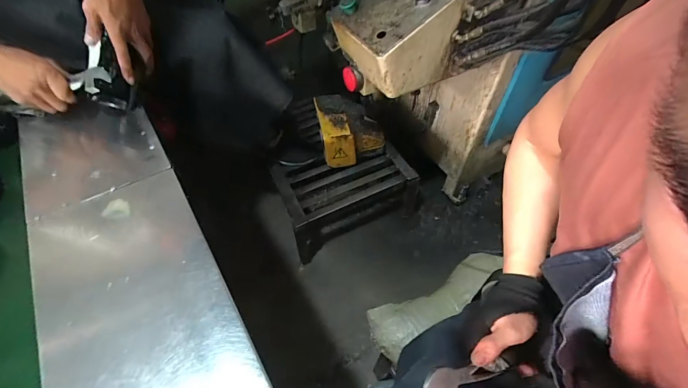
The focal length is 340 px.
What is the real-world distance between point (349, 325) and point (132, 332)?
2.521ft

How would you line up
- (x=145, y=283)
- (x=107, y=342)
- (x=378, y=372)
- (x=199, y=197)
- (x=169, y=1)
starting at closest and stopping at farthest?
(x=107, y=342) < (x=145, y=283) < (x=169, y=1) < (x=378, y=372) < (x=199, y=197)

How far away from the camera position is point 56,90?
2.022ft

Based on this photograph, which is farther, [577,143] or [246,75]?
[246,75]

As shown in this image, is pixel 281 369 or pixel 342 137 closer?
pixel 342 137

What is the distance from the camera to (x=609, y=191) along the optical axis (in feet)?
0.872

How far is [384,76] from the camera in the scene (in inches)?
29.81

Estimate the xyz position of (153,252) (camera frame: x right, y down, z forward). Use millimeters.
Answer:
(-277, 85, 495)

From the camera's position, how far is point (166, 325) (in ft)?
1.423

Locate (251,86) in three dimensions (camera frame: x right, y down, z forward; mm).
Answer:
(-245, -285, 900)

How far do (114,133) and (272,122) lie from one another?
437 mm

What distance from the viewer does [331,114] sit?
45.88 inches

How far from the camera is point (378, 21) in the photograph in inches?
29.61

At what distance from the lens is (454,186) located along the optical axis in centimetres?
135.6

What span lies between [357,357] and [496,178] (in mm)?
917

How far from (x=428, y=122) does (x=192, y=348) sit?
1141mm

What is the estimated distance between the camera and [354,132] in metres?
1.126

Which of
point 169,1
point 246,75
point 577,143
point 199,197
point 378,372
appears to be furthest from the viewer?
point 199,197

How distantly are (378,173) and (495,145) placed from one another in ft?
1.526

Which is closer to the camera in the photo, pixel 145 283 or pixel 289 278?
pixel 145 283

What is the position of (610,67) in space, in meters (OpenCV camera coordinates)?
(0.194, -0.092, 0.248)

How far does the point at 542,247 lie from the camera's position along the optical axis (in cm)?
43.3

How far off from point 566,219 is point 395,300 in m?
0.872
